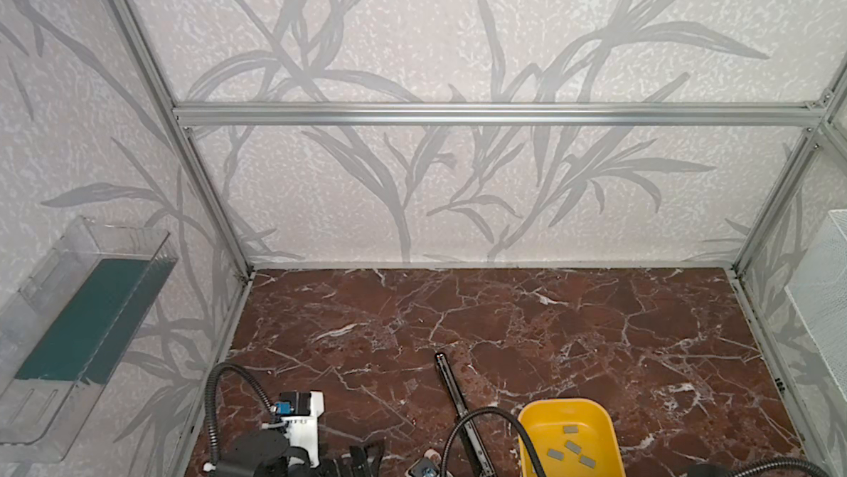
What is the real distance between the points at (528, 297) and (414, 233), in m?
0.302
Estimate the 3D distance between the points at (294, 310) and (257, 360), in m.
0.142
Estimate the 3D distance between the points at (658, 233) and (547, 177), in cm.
31.9
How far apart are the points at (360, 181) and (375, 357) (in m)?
0.369
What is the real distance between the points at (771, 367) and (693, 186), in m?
0.414
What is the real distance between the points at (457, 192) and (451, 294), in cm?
22.8
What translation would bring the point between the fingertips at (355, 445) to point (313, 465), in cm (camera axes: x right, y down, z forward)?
-2.8, -0.1, -10.1
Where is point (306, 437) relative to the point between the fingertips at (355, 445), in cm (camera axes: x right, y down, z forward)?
-3.9, -3.3, -9.4
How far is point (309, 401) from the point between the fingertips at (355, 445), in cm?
12.0
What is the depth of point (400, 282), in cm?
121.5
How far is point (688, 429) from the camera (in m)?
0.975
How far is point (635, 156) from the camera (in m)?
1.068
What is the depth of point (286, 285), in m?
1.204
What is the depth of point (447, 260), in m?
1.271
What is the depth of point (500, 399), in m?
1.014
